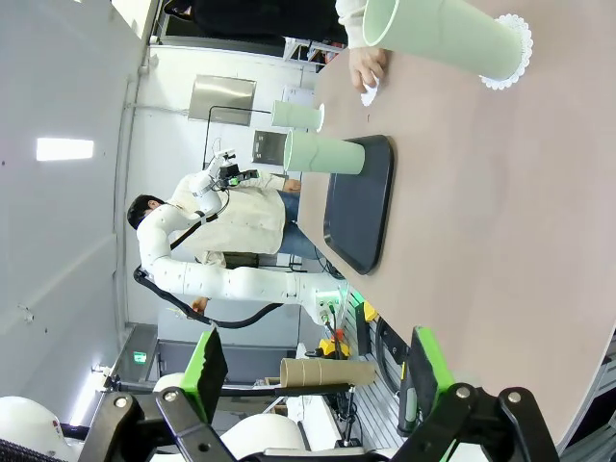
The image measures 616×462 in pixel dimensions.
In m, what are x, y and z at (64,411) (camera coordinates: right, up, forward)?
(-2.234, -1.545, 2.313)

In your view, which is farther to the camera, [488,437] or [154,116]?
[154,116]

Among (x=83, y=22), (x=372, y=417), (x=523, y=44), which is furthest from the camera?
(x=83, y=22)

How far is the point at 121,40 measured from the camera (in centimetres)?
279.6

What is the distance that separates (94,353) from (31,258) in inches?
70.48

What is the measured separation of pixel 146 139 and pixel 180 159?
0.525 meters

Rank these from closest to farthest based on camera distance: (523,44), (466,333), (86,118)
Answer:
(523,44) < (466,333) < (86,118)

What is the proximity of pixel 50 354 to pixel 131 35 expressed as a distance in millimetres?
3286

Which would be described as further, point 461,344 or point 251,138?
point 251,138

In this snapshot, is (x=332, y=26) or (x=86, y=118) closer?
(x=332, y=26)

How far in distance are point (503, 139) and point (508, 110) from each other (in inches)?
1.30

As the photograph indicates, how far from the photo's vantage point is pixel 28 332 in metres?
1.808

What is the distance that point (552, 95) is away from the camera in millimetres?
254

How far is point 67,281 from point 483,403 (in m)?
3.231

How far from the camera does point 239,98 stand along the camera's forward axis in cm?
418.0

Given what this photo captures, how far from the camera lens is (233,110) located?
13.715ft

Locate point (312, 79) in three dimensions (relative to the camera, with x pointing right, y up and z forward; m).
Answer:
(0.017, 2.152, 4.330)

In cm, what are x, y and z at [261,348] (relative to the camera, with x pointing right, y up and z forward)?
(-69.9, -152.1, 471.7)

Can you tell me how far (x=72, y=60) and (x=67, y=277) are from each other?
1807 mm

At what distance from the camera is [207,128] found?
4132mm

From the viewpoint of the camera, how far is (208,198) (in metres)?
1.391

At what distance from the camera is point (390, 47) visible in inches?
11.40

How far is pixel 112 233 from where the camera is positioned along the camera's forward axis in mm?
3609
